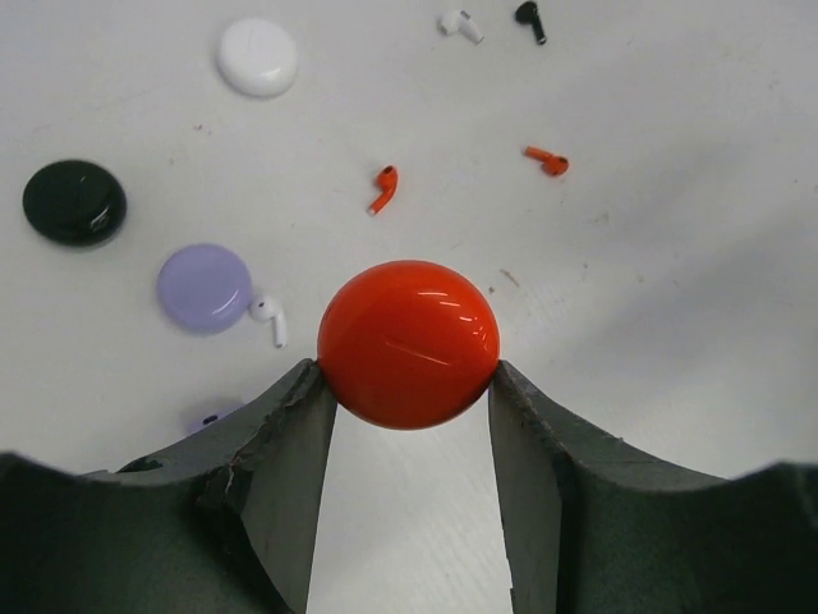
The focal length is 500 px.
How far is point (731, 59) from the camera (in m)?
0.41
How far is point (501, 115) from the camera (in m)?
0.35
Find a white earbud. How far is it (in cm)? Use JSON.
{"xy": [265, 310], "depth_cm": 28.2}
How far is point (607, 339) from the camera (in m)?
0.34
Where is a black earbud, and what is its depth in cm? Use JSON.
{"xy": [529, 19], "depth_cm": 37.1}
